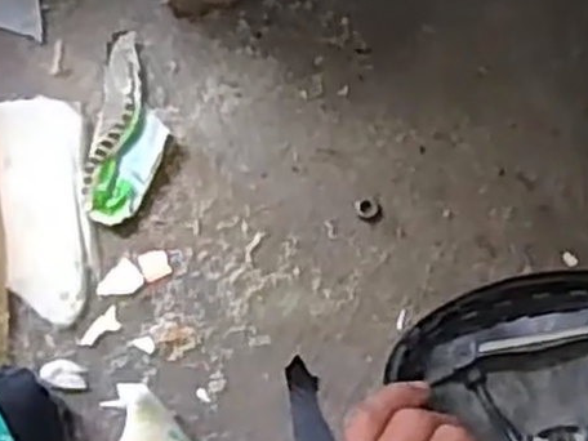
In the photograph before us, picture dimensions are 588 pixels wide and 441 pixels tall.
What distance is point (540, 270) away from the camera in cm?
58.5

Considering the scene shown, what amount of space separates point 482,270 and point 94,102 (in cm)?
25.4

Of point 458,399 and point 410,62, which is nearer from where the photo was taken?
point 458,399

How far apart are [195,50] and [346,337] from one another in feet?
0.652

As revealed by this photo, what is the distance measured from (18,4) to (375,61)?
0.221 m

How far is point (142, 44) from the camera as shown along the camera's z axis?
62.3cm

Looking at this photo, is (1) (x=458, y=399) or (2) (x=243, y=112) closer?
(1) (x=458, y=399)

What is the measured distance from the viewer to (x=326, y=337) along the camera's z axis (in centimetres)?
58.5

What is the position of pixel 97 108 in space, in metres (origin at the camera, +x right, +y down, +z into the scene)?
(-0.117, -0.066, 0.615)

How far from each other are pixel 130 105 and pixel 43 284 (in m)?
0.119

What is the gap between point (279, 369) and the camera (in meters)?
0.582

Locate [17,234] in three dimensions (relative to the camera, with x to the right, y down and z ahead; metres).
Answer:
(-0.160, 0.009, 0.596)

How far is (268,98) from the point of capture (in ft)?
2.028

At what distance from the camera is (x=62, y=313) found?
59.0cm

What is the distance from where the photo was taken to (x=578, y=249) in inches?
23.06

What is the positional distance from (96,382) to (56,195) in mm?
113

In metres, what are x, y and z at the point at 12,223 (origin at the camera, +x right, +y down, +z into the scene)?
(-0.163, 0.003, 0.597)

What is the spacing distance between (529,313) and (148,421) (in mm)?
225

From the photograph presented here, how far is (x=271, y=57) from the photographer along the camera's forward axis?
2.046 ft

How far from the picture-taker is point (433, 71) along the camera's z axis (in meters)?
0.615
